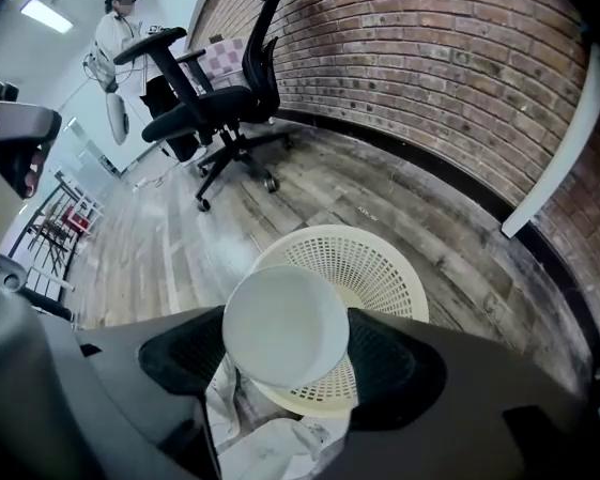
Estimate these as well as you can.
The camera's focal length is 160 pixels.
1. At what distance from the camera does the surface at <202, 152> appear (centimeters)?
Estimated at 124 cm.
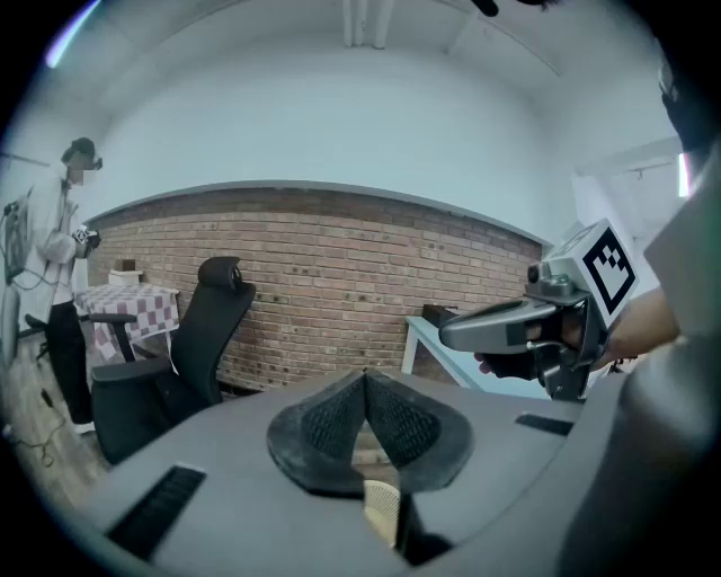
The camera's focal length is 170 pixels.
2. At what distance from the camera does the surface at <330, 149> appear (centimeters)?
Estimated at 74 cm.
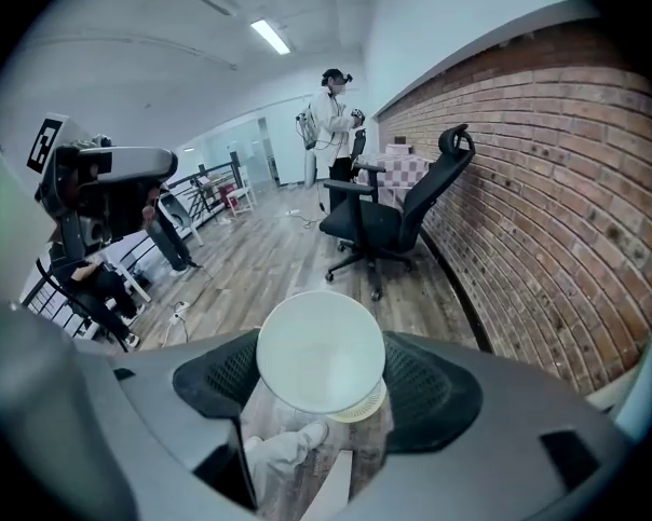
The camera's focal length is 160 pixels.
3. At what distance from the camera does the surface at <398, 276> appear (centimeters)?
Estimated at 120 cm.
